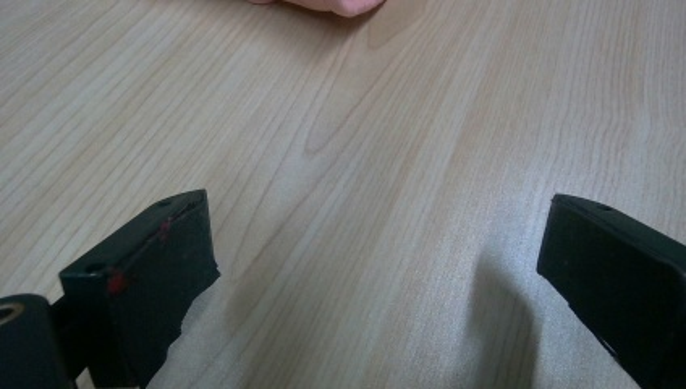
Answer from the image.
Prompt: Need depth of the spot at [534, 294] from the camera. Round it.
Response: Roughly 10 centimeters.

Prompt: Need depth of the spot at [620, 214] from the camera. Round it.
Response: Roughly 7 centimeters.

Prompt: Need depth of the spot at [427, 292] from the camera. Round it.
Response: Roughly 10 centimeters.

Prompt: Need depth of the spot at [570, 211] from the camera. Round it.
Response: Roughly 8 centimeters.

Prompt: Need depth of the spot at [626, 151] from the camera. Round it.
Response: Roughly 12 centimeters.

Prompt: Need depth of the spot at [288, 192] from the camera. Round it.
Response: Roughly 12 centimeters.

